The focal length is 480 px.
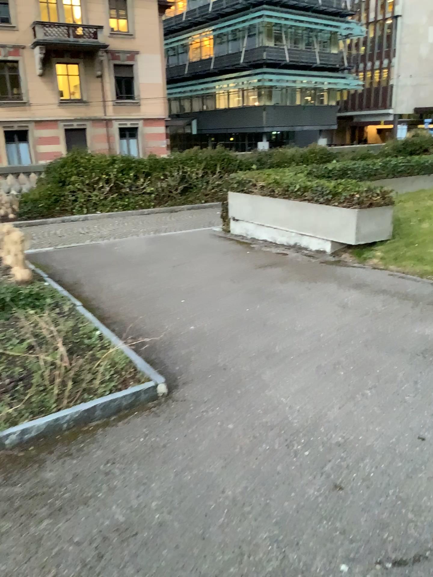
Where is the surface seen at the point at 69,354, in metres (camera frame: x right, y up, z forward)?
(-0.98, -0.48, 3.21)

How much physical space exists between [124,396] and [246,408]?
0.66 m

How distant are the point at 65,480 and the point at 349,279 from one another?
133 inches

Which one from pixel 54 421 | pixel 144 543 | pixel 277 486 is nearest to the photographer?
pixel 144 543

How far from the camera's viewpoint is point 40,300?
411cm

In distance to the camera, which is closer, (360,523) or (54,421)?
(360,523)

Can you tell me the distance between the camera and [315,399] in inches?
104

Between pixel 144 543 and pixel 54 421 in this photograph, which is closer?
pixel 144 543

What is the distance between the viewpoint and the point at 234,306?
13.7ft

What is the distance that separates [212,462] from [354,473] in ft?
2.04

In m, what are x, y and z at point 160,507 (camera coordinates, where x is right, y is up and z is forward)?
(-0.22, -0.90, 1.91)

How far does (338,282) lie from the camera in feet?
15.2

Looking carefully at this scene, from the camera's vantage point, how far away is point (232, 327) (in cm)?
372

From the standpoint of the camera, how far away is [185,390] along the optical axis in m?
2.80

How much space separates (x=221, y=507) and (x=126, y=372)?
4.10 feet

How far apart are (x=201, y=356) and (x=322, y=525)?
1592mm

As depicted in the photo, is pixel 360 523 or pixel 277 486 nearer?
pixel 360 523

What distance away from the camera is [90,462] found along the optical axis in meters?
2.19

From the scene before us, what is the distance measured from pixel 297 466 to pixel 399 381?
1002 mm

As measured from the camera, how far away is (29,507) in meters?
1.94

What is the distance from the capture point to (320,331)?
3.54 metres

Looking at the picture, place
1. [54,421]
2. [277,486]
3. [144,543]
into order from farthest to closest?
[54,421] > [277,486] > [144,543]

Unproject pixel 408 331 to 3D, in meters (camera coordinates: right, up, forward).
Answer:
(1.40, -0.36, 3.46)
